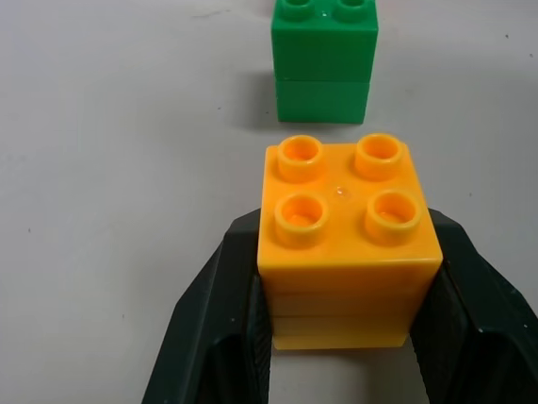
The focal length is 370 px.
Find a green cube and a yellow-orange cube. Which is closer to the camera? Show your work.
Green cube: pixel (325, 46), depth: about 10.9 cm
Yellow-orange cube: pixel (350, 244), depth: about 6.7 cm
Comparison: 6.7 < 10.9
Closer to the camera: yellow-orange cube
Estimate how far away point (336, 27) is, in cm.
10.5
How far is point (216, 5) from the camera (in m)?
0.186
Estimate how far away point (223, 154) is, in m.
0.128
